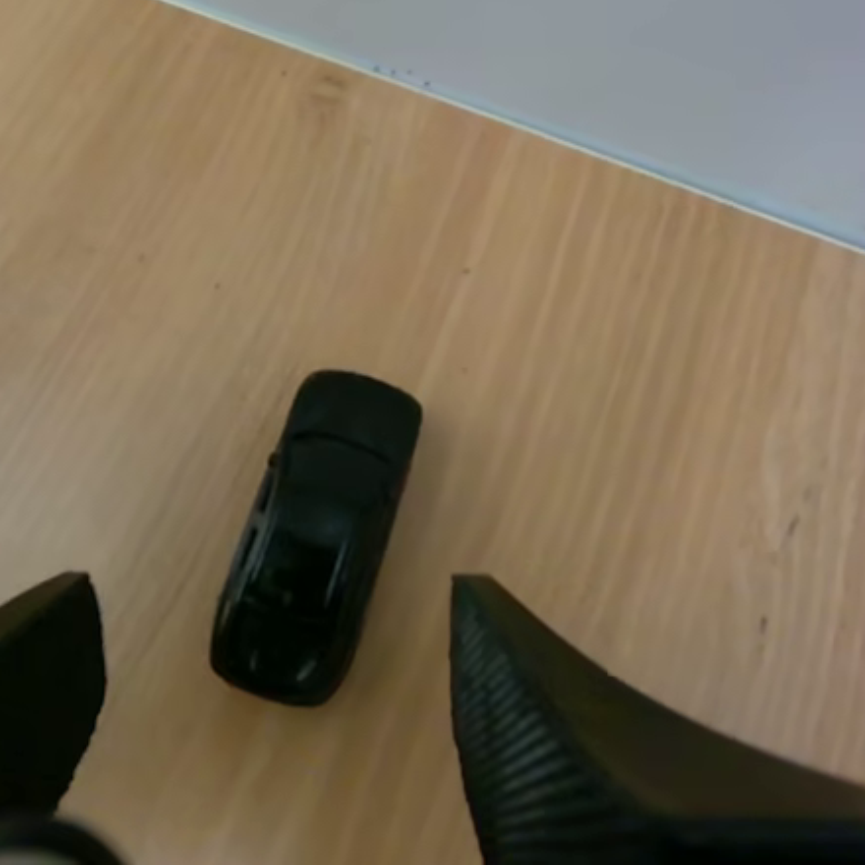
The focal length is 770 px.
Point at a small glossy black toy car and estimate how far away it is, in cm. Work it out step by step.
Pixel: (319, 533)
Edges: (263, 697), (369, 378)
Size in pixels = sqrt((369 - 263)**2 + (697 - 378)**2) = 336 px
Physical size ~ 6.6 cm
Distance = focal length * physical size / size in pixels = 770 * 6.6 / 336 = 15.1 cm
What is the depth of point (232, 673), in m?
0.142
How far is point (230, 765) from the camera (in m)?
0.150
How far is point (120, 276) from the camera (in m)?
0.184
